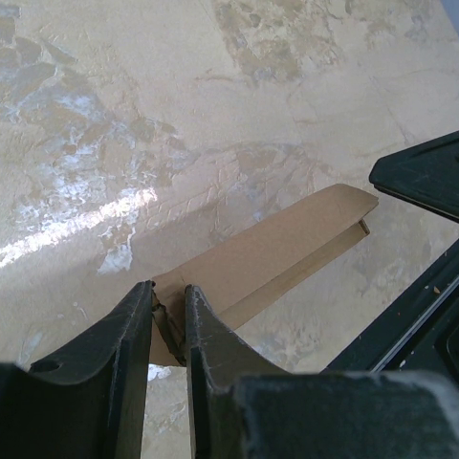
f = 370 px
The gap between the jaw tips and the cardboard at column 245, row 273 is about 36 mm.
